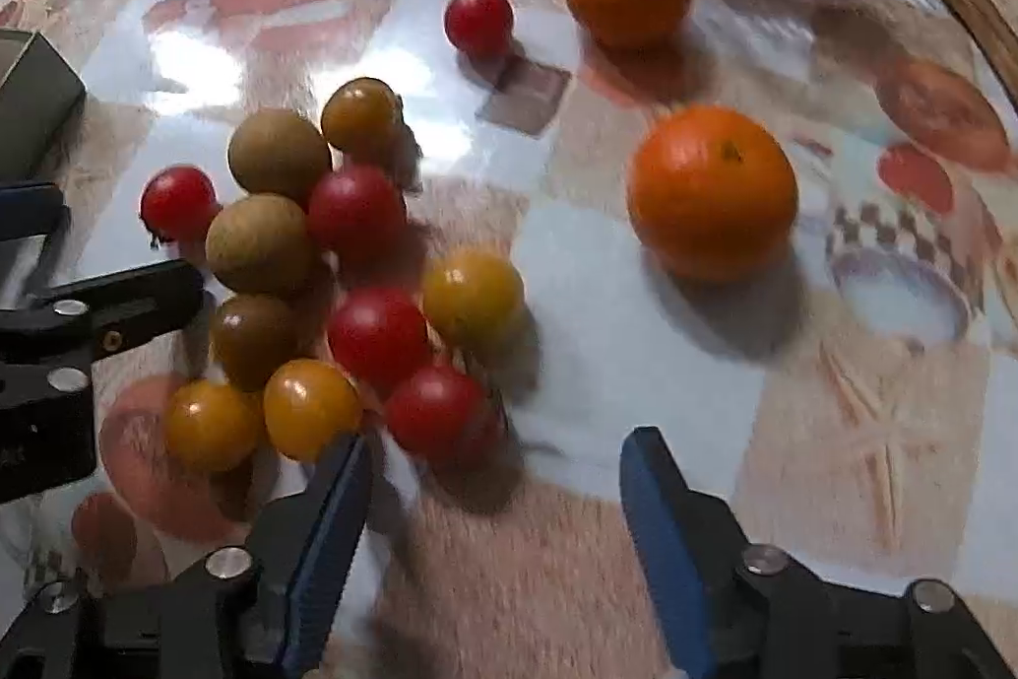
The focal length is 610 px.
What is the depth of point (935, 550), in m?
0.10
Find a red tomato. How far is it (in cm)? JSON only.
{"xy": [379, 343], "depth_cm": 12.2}
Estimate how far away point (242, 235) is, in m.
0.13
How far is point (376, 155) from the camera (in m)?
0.15
